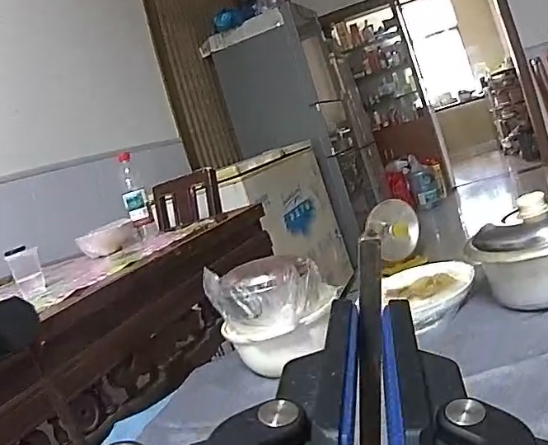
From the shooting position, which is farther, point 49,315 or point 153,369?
point 153,369

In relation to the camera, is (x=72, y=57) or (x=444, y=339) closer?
(x=444, y=339)

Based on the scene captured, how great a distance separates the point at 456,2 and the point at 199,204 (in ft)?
13.076

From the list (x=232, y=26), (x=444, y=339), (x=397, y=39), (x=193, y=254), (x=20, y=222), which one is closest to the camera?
(x=444, y=339)

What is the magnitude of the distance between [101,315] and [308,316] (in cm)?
31.8

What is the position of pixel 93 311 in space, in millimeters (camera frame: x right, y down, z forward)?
(-277, 136, 731)

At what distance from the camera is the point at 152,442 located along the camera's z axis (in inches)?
25.14

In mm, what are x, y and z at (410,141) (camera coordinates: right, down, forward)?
(1336, -794, 4811)

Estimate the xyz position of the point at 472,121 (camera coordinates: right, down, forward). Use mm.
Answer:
(2021, -1028, 4841)

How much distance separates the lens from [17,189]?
1802mm

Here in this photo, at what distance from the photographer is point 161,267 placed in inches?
35.52

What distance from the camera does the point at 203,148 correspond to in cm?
312.2

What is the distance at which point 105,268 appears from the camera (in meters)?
0.963

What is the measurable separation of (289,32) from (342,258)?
1483 millimetres

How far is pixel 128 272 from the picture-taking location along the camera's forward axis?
81.8 cm

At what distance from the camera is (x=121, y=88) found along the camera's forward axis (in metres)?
2.521

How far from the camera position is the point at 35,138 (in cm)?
193.2

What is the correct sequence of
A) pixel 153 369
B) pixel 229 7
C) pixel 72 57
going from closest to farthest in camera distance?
pixel 153 369 → pixel 72 57 → pixel 229 7

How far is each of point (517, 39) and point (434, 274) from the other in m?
4.297

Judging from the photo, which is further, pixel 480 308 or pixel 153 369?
pixel 153 369

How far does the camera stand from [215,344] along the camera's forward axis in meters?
0.990

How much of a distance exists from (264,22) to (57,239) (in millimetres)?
2027

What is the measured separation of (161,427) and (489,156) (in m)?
4.901
